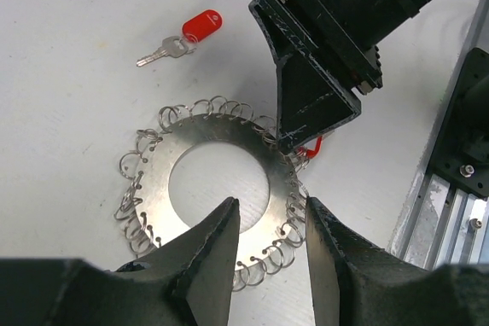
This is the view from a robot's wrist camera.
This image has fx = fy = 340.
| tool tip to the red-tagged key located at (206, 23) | 263 millimetres |
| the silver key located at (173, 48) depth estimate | 332 millimetres |
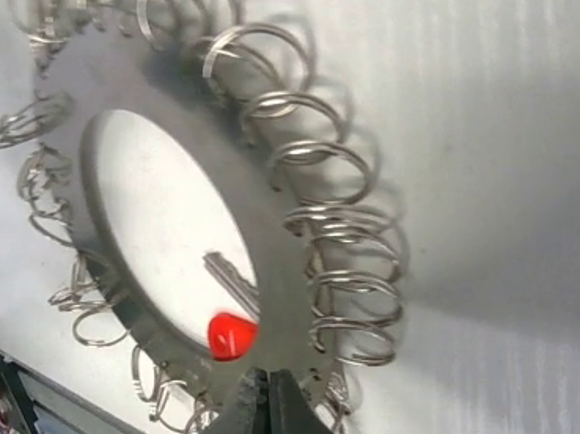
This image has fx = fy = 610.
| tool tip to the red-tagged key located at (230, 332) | 53 millimetres |
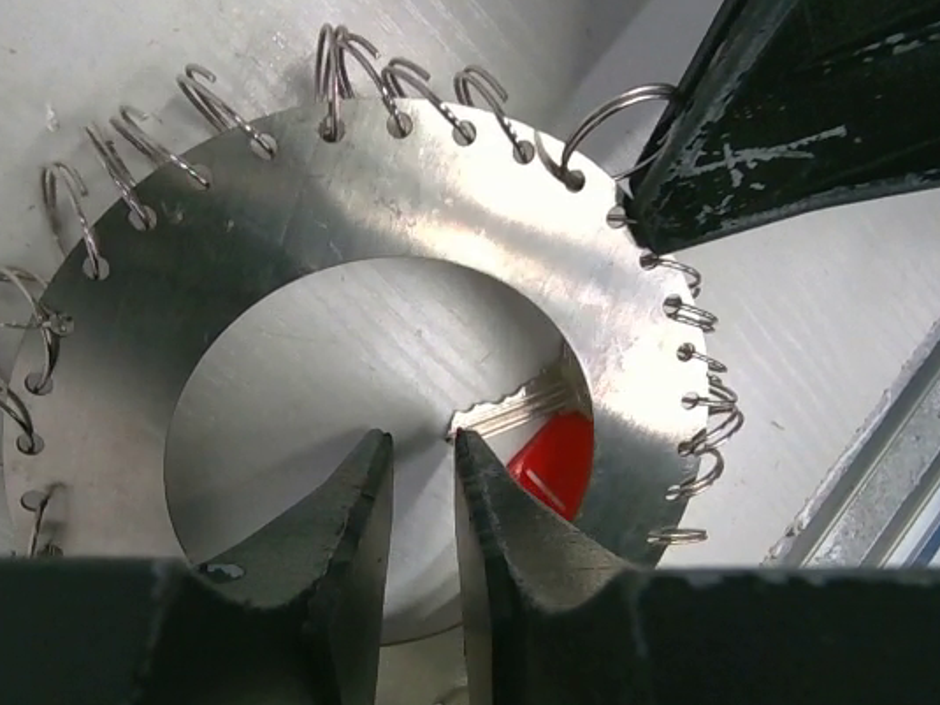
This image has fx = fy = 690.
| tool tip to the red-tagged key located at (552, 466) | 33 millimetres |
